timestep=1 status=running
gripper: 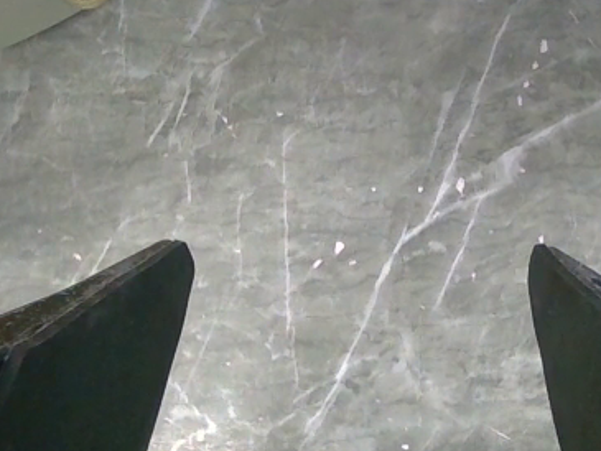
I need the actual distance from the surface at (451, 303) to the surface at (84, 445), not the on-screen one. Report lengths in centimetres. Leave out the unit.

23

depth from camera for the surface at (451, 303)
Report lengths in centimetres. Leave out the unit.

31

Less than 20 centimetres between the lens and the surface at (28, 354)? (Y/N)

Y

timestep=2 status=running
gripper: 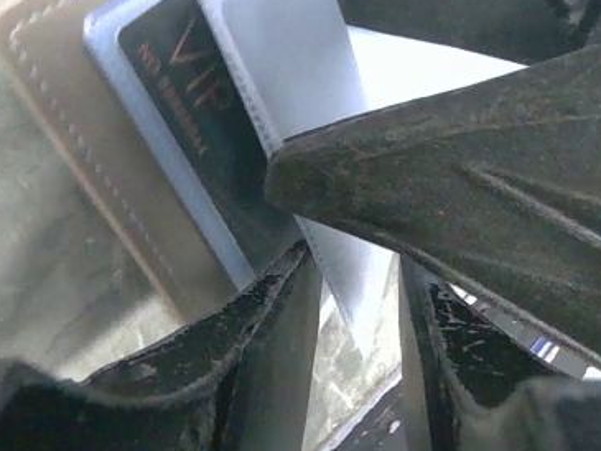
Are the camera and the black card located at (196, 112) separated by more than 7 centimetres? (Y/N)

Y

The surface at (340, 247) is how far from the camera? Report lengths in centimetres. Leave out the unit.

15

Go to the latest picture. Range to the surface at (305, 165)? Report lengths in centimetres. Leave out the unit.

11

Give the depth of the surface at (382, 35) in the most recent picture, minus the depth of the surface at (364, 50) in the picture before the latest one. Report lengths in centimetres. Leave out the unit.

-14

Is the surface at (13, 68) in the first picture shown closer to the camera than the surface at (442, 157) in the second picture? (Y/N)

N

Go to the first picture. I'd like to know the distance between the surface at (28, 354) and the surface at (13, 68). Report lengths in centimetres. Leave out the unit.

27

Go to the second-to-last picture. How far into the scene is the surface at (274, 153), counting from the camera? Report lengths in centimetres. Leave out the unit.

32

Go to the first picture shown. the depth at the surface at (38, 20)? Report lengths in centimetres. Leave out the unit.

30

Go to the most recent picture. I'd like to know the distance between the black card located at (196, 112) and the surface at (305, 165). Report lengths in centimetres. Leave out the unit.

4

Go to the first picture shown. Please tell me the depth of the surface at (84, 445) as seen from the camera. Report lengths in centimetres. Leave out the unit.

12

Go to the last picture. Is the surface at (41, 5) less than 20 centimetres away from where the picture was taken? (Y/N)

Y

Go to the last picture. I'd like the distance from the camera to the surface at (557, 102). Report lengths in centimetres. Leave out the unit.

8

